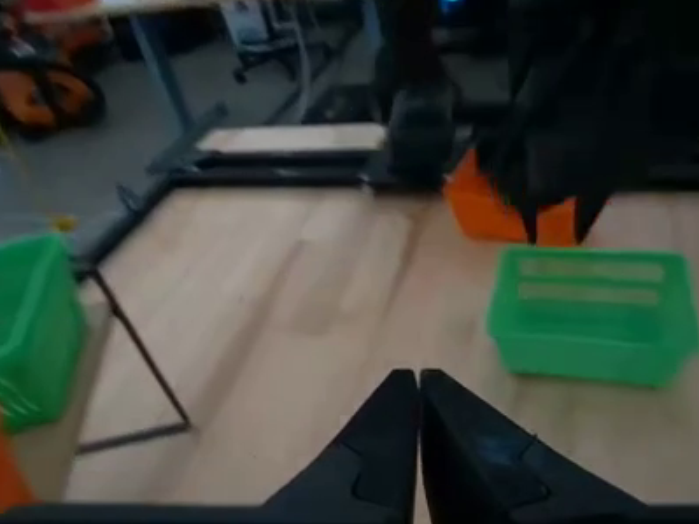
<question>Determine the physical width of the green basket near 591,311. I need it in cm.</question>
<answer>15.9 cm</answer>
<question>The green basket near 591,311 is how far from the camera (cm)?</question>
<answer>52.1 cm</answer>
